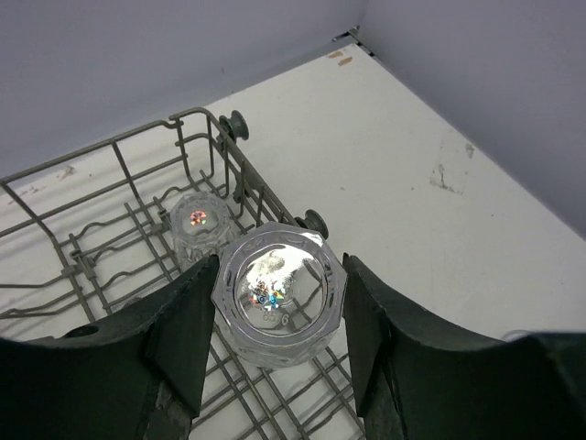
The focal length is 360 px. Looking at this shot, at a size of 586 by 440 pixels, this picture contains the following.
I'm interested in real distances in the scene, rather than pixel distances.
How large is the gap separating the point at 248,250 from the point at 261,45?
0.431 m

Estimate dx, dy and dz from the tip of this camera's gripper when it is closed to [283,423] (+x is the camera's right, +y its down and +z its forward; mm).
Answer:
(-4, 141, 143)

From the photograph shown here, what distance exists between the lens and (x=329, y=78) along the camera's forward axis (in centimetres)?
51.4

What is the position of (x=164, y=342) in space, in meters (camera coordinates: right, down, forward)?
(-0.026, 0.023, 0.069)

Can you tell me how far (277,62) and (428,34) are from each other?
0.745ft

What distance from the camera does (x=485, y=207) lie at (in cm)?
44.3

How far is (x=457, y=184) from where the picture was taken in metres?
0.454

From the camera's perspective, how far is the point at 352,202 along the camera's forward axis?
415 millimetres

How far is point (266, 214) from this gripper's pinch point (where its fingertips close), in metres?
0.177

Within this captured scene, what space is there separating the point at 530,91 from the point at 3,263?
0.618 meters

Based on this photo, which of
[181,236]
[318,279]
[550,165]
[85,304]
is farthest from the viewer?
[550,165]

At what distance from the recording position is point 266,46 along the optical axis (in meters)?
0.487

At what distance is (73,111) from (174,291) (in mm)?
358

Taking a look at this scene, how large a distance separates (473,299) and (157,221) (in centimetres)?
34.0

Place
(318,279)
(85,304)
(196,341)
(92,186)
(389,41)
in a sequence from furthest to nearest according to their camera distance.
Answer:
(389,41)
(92,186)
(85,304)
(318,279)
(196,341)

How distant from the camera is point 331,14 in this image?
52.8 centimetres

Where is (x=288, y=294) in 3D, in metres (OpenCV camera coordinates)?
(-0.003, 0.025, 0.125)

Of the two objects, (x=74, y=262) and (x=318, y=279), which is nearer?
(x=318, y=279)

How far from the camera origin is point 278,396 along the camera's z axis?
29.9 cm

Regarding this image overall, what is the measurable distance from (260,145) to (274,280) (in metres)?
0.332

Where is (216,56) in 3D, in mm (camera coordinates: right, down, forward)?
(-102, -207, 442)

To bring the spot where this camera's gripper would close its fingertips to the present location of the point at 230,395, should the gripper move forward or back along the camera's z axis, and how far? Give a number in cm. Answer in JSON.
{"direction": "back", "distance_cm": 5.4}

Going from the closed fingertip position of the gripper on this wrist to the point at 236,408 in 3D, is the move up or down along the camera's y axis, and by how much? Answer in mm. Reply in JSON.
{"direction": "down", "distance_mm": 30}

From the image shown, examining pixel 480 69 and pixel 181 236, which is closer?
pixel 181 236

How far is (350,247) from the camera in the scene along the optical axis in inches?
15.15

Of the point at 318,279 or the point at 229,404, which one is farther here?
the point at 318,279

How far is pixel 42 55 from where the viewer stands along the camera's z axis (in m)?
0.312
